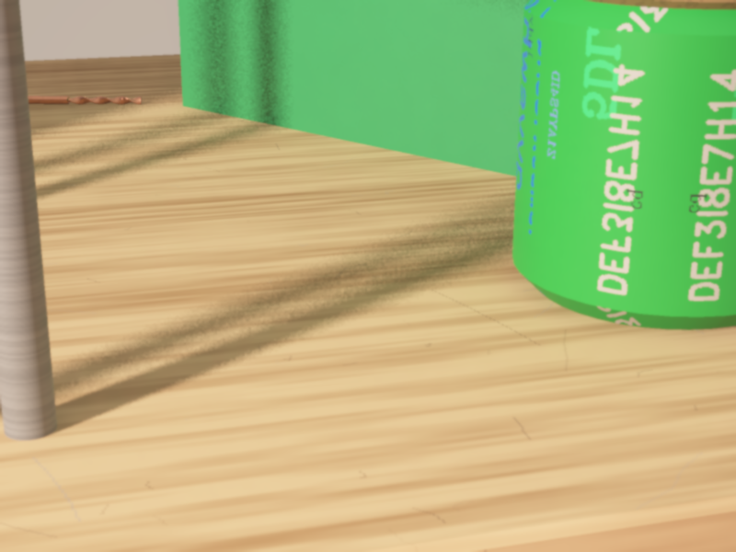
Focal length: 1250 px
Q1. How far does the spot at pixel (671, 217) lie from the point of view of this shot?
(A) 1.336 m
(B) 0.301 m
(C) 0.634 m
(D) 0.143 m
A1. (B) 0.301 m

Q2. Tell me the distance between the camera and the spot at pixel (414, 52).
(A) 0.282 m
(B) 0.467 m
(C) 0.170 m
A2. (B) 0.467 m

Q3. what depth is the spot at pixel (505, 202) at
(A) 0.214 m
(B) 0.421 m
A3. (B) 0.421 m

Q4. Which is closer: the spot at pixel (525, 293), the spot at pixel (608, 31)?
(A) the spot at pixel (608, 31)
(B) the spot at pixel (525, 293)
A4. (A) the spot at pixel (608, 31)

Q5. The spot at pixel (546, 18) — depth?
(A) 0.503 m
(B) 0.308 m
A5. (B) 0.308 m

